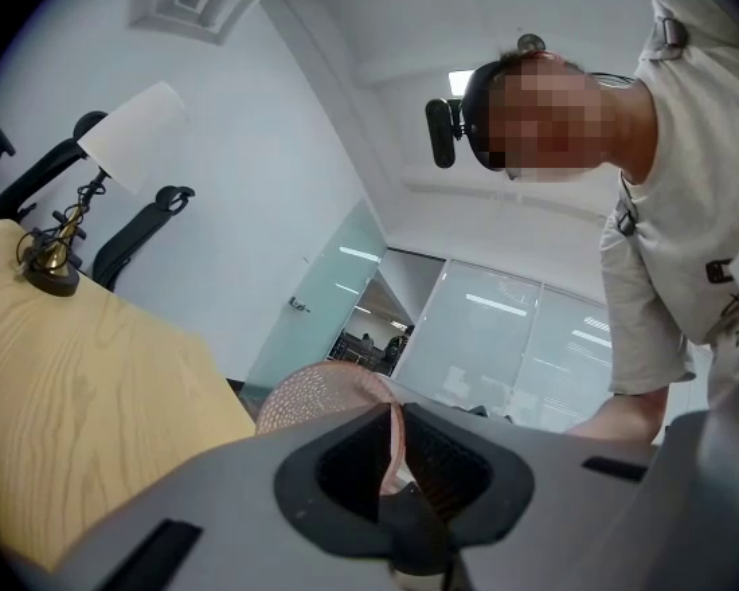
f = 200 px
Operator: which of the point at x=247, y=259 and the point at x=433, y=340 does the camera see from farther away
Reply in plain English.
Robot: Comparing the point at x=433, y=340 and the point at x=247, y=259, the more distant object is the point at x=433, y=340.
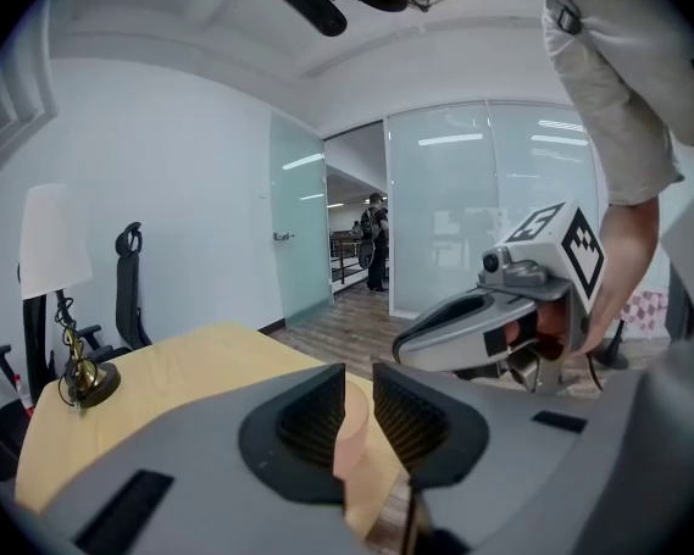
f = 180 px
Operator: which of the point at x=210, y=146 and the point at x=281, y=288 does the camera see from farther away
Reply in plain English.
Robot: Comparing the point at x=281, y=288 and the point at x=210, y=146, the more distant object is the point at x=281, y=288.
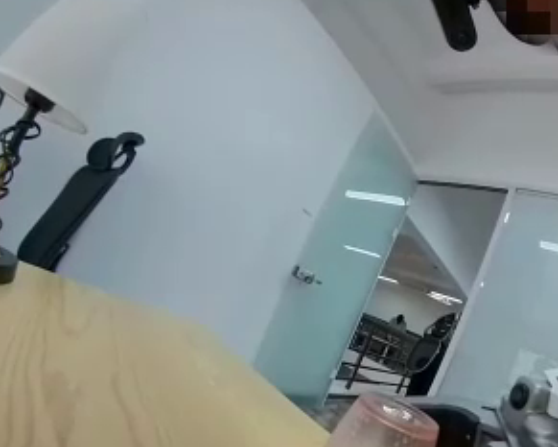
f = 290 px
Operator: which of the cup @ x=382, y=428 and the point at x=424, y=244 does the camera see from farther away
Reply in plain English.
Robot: Comparing the point at x=424, y=244 and the cup @ x=382, y=428, the more distant object is the point at x=424, y=244.
